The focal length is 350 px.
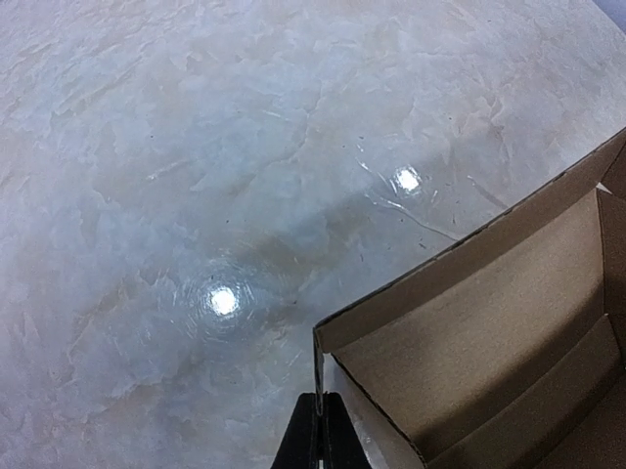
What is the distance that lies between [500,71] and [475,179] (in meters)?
0.109

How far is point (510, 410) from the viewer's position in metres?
0.146

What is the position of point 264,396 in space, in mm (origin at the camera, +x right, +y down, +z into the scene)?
(-24, 77, 152)

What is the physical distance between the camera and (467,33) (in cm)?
23.1

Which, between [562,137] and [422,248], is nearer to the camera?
[422,248]

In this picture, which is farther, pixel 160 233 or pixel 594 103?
pixel 594 103

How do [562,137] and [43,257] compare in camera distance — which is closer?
[43,257]

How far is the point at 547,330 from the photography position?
6.04 inches

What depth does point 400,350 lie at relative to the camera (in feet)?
0.461

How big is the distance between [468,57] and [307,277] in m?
0.205

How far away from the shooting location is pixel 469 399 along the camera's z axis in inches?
5.72

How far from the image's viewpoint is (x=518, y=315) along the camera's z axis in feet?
0.493

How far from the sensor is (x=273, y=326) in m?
0.161

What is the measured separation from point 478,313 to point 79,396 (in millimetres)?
210

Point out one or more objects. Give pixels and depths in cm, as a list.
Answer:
- glossy tabletop (196, 147): 18.6 cm

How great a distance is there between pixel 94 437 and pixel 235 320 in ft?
0.351

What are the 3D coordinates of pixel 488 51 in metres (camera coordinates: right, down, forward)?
(0.141, -0.148, 0.227)

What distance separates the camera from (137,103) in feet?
0.637
